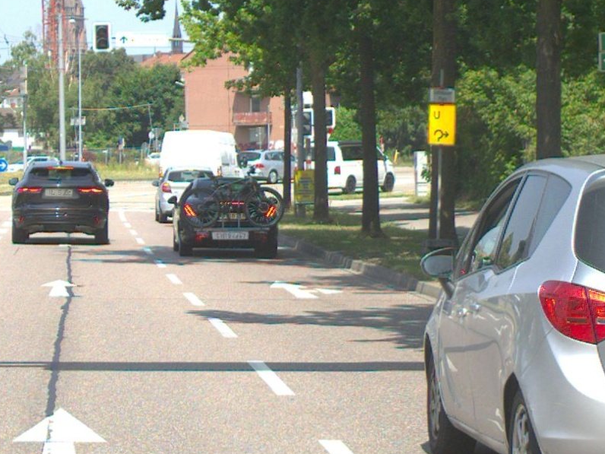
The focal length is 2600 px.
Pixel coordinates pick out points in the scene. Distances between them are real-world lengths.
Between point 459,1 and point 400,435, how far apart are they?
27406 millimetres

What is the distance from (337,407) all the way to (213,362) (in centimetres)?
350

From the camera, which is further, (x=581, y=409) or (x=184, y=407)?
(x=184, y=407)

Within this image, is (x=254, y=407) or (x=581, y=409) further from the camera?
(x=254, y=407)

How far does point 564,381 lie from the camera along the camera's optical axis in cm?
1024

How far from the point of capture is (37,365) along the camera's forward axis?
19.5 m

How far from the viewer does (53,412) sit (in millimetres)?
16015

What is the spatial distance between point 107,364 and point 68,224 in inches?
1247

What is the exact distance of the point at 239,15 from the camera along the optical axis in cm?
7317

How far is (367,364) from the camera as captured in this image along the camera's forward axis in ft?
65.2

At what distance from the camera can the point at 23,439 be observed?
14410 millimetres

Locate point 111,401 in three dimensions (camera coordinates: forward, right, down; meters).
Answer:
(16.79, -1.23, 1.11)

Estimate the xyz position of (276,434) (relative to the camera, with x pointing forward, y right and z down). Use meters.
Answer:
(14.81, -0.15, 1.17)

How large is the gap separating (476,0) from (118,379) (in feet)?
79.1

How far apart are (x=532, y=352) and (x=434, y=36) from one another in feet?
130

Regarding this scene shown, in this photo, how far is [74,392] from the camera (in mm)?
17491

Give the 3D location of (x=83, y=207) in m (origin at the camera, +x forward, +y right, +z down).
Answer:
(50.35, -4.25, -0.37)

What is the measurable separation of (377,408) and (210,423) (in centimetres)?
150

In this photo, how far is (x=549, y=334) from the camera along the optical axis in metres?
10.9

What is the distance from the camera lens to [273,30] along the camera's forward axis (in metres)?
63.4
